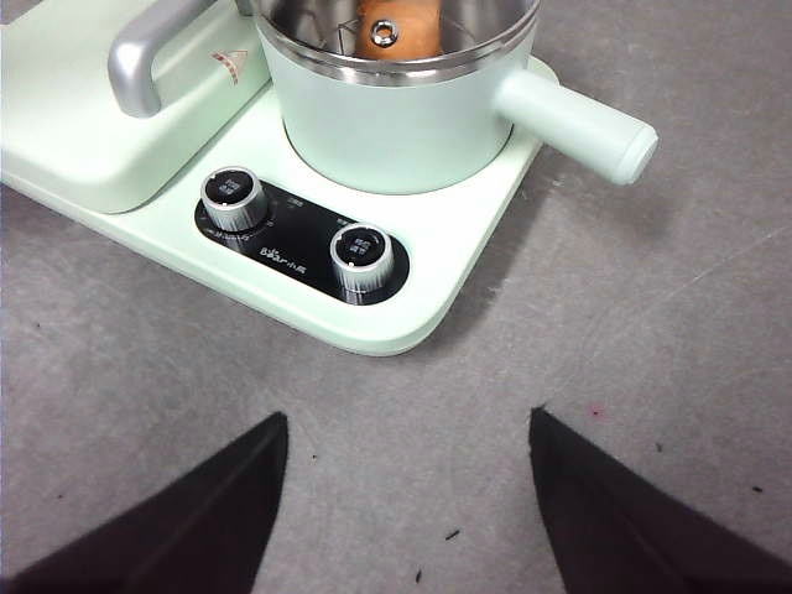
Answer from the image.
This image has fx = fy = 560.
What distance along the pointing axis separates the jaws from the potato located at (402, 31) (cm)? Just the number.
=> 22.1
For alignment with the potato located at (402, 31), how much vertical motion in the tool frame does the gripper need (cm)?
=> up 9.5
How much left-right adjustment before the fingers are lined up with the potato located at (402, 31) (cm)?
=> left 0.2
